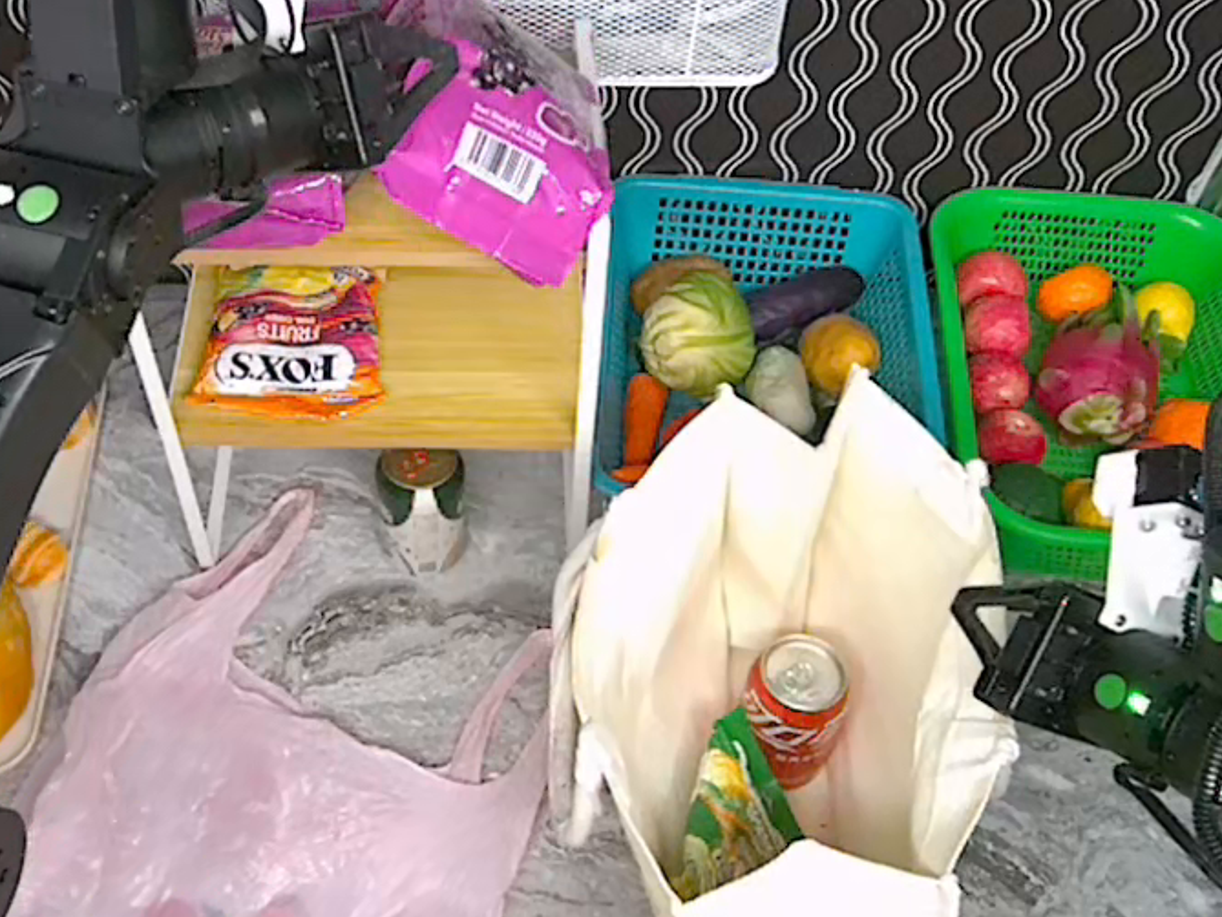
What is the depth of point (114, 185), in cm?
52.2
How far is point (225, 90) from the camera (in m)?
0.593
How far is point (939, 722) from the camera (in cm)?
70.7
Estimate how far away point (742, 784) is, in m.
0.840
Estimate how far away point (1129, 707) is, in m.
0.597
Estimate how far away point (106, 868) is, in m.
0.877
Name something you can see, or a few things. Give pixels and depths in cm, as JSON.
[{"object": "red soda can", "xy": [799, 684], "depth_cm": 86.2}, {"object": "pink plastic bag", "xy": [271, 910], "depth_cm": 88.2}, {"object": "green yellow candy bag", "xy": [740, 815], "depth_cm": 82.3}, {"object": "green cabbage", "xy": [698, 335], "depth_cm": 106.9}, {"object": "pink dragon fruit", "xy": [1093, 375], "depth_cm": 105.6}, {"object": "purple eggplant", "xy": [777, 313], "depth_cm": 115.8}]
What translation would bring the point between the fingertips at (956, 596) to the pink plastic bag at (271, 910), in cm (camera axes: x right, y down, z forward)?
-38.6, 22.1, 15.3
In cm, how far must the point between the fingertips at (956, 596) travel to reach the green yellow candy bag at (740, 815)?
19.6
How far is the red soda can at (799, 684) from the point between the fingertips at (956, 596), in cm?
15.8
